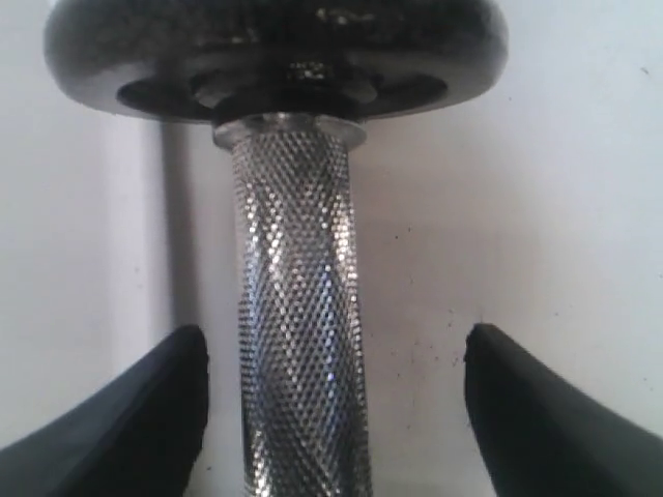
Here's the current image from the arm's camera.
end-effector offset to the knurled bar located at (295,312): 1 centimeter left, 2 centimeters up, 2 centimeters back
